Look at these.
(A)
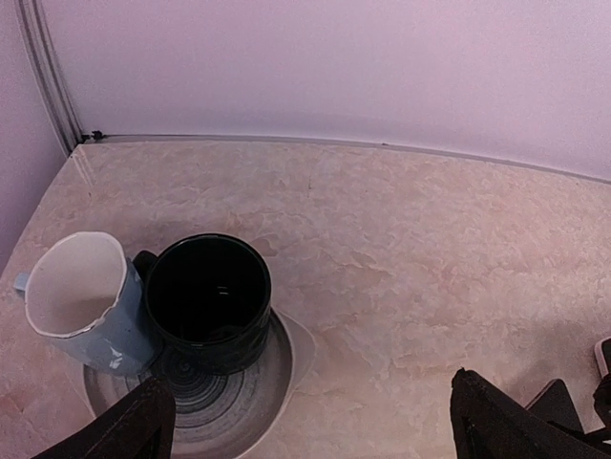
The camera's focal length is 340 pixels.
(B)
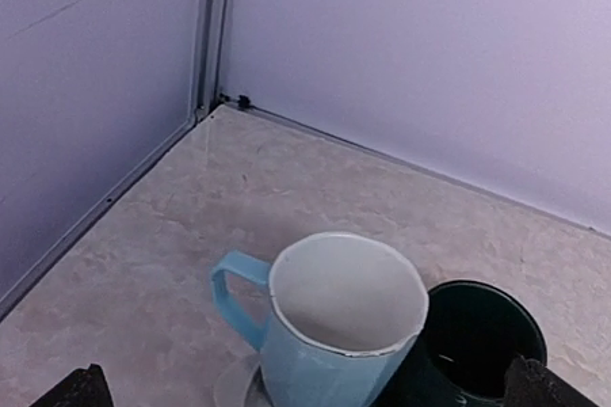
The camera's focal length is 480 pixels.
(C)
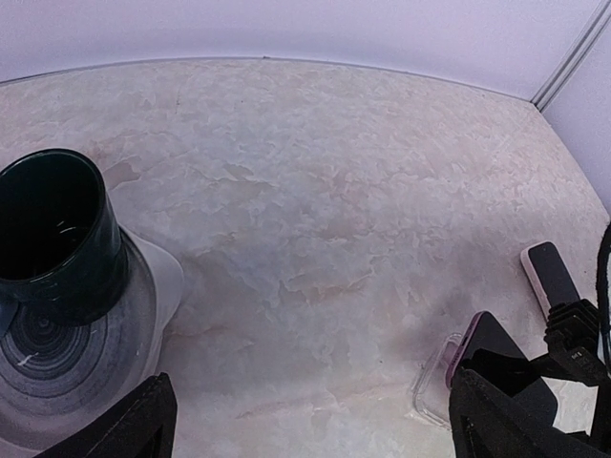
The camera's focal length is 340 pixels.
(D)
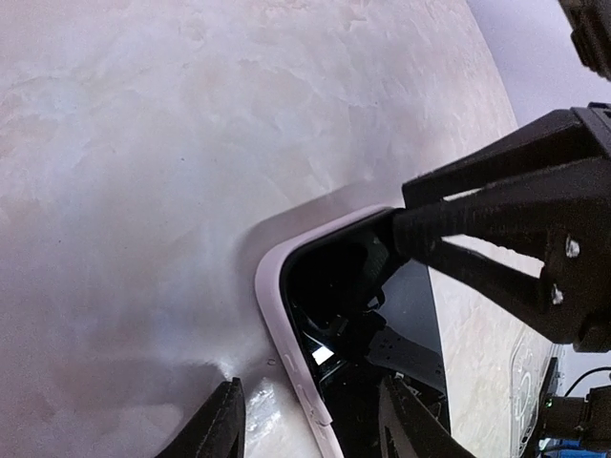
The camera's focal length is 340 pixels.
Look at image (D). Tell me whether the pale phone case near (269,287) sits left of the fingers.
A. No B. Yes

B

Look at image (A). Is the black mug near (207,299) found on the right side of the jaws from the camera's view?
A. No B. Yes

A

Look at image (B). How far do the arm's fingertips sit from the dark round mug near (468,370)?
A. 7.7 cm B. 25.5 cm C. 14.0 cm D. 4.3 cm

B

